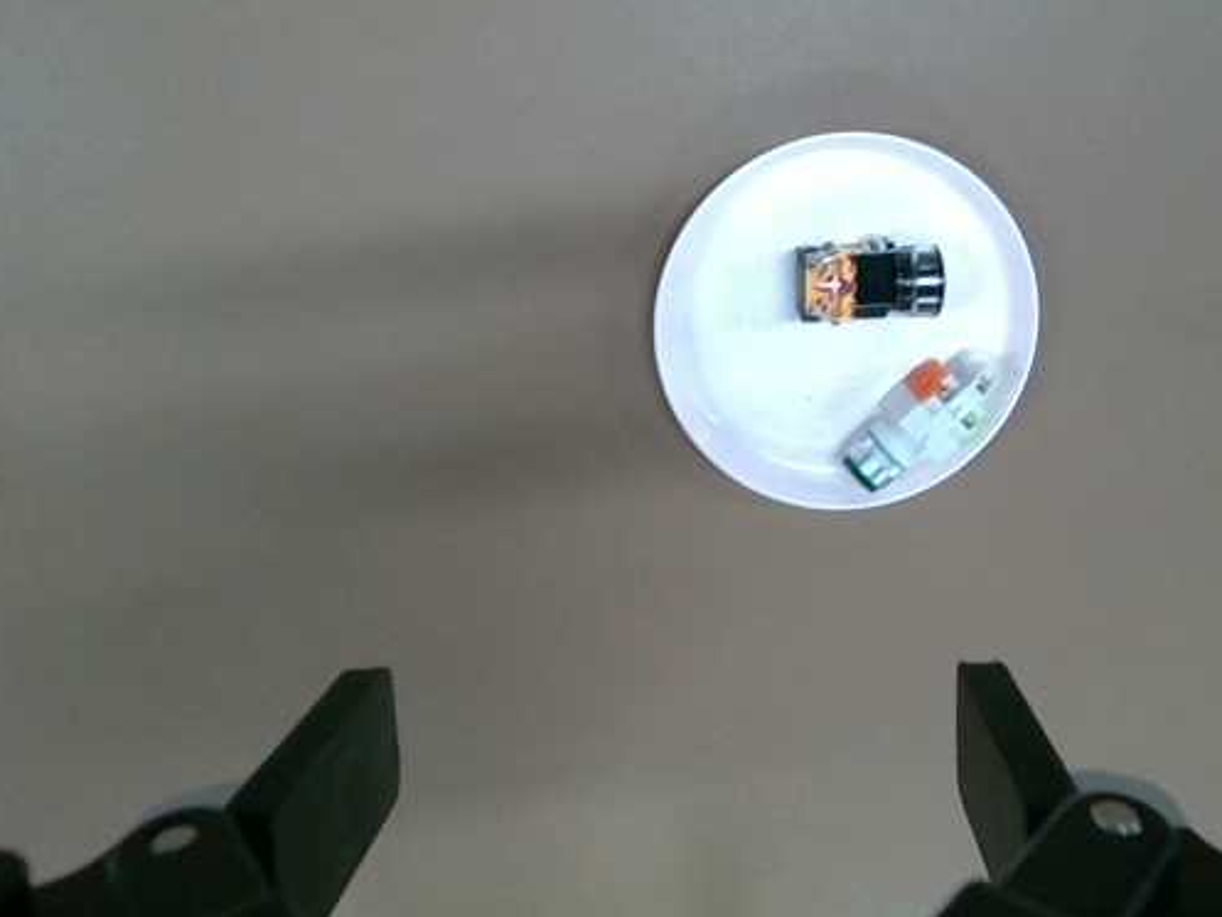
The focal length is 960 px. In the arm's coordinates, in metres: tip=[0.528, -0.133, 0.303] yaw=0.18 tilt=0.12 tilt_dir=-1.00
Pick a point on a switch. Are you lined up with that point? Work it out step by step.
Switch: at (869, 281)
Spot straight below the gripper: (679, 320)
Offset right in the image ≈ 0.087 m
Offset up in the image ≈ 0.020 m
Image right, in the arm's axes = (cos(yaw), sin(yaw)) = (cos(0.18), sin(0.18)) = (0.984, 0.179)
Image up, in the arm's axes = (-sin(yaw), cos(yaw)) = (-0.179, 0.984)
Move = offset right * image right + offset up * image up = 0.087 * (0.984, 0.179) + 0.020 * (-0.179, 0.984) = (0.082, 0.035) m
New position = tip + move = (0.528, -0.133) + (0.082, 0.035) = (0.610, -0.098) m
Length of the move = sqrt(0.082^2 + 0.035^2) = 0.089 m
Lined up (within 0.02 m)? 0.089 >= 0.02, so no
